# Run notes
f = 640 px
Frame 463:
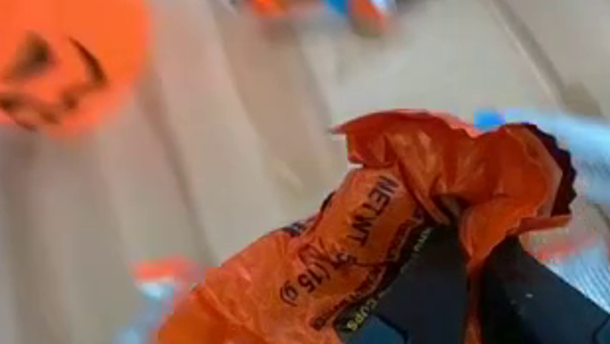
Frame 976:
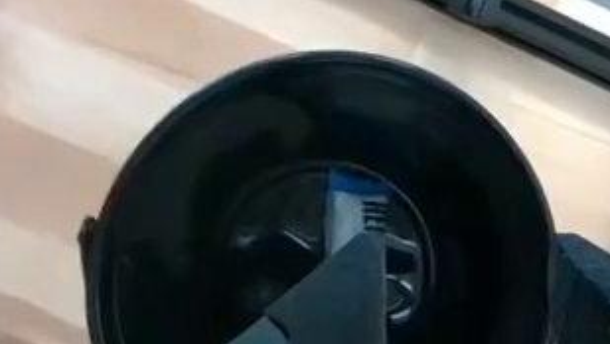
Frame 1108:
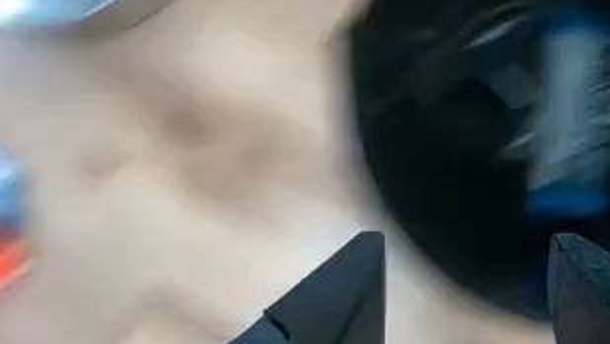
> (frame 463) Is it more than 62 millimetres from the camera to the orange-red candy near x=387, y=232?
Yes.
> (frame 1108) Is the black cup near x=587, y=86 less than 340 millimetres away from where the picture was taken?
Yes.
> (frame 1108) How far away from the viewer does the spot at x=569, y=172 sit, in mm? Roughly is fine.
277 millimetres.
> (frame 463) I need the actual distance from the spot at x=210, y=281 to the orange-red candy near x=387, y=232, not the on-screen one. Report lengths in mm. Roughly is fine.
32 millimetres.
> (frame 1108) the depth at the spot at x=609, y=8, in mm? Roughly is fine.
274 millimetres.
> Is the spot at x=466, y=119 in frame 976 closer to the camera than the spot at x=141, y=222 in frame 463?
Yes.
